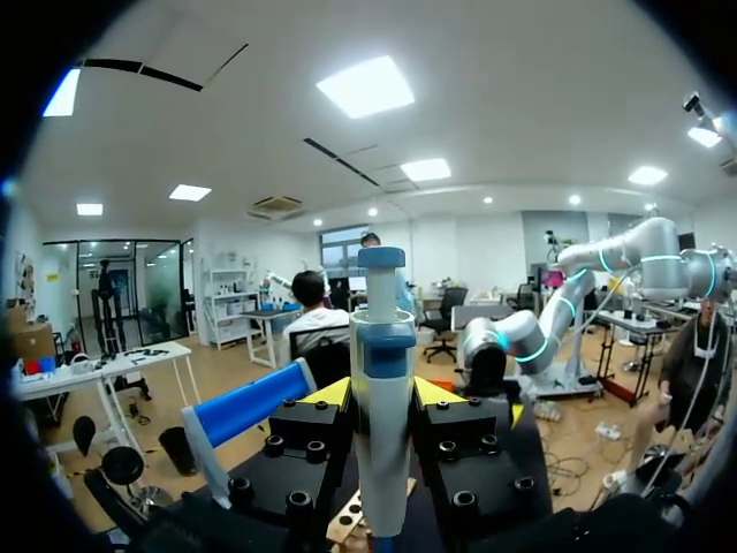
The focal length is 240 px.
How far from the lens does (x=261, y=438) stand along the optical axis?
57.96 inches

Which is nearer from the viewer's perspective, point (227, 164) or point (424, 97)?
point (424, 97)

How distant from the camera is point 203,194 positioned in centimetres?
278.8

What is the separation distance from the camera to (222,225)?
4.15 meters

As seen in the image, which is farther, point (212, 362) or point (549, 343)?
point (212, 362)

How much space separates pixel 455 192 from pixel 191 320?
6361mm

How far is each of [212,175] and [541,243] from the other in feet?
20.19

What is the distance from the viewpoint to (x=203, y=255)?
3.80 m

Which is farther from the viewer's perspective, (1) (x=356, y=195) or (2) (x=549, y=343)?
(1) (x=356, y=195)

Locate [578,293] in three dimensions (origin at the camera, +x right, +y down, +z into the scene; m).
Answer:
(0.630, 0.015, 0.592)

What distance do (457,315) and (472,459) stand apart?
2.47 meters

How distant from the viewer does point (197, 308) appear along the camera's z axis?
12.649ft

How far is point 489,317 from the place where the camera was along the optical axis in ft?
7.07

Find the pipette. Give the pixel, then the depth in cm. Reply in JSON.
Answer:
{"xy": [380, 438], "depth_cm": 7.7}

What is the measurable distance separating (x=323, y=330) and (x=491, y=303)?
110.14 inches

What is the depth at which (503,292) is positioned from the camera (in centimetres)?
464.2

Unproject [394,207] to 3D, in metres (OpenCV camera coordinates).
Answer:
(0.272, -1.609, 4.701)

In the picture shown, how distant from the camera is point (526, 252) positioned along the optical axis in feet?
15.31
